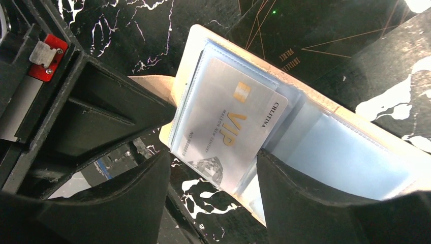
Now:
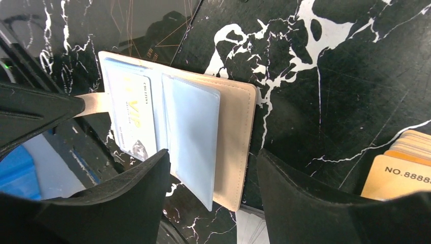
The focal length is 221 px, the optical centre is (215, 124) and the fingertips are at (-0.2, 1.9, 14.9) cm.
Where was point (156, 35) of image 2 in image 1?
[312, 35]
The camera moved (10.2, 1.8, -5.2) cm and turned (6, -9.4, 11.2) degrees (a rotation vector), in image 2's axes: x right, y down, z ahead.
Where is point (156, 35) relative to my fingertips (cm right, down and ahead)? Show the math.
In image 1: (312, 35)
Lens distortion: small
With the camera's turn undone = (312, 35) rotated by (-6, 9.4, -11.2) degrees = (335, 34)
Parallax in x = 335 - 156 = 179 px
Pixels from centre = 335 - 215 = 120 px
Depth = (focal length * move right - pixels from centre * move ahead) / parallax = (221 * 10.2 - 120 * (-5.2)) / 179 = (2254.2 - (-624)) / 179 = 2878.2 / 179 = 16.1 cm
Right of the camera = (x - centre x) * depth / focal length = (156 - 215) * 16.1 / 221 = -4.3 cm
Down from the camera = (y - centre y) * depth / focal length = (35 - 124) * 16.1 / 221 = -6.5 cm
Offset = (right, down, depth) - fingertips = (-4.3, -6.5, 16.1) - (-0.2, 1.9, 14.9) = (-4.1, -8.4, 1.2) cm
Is that point where the fingertips would close? no
